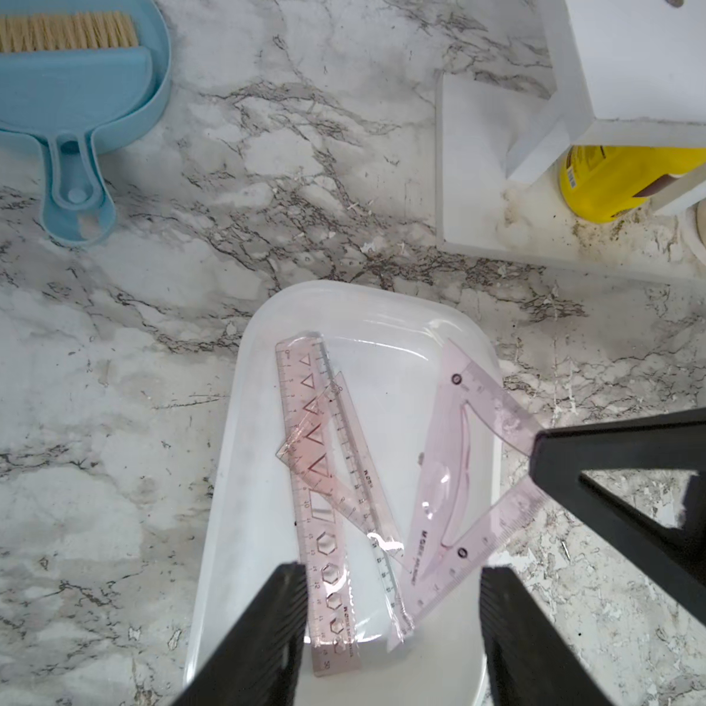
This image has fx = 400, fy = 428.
**How far is the yellow can located at (616,183) displaced vertically from the end effector's aim, in the end effector frame in cm? Use signs: + is down.**
-6.4

**The distance from the gripper fingertips to the long straight ruler located at (320,484) is what in cm?**
19.0

**Homework: given the wrist camera view, must the robot's hand move up or down to point directly at the brush located at (36,79)?**
up

**Relative to the hand, does the small set square located at (342,453) fall on the left or right?**
left

**Does the yellow can located at (616,183) lie on the left-hand or right-hand side of the gripper?**
right

**Compute the lateral displacement of the brush located at (36,79) from the center of the fingertips. Use cm. Use signs: + is right.**
-23.3

**How far ahead of your fingertips is the brush located at (36,79), counting only the way the gripper faces in cm?**
24.7

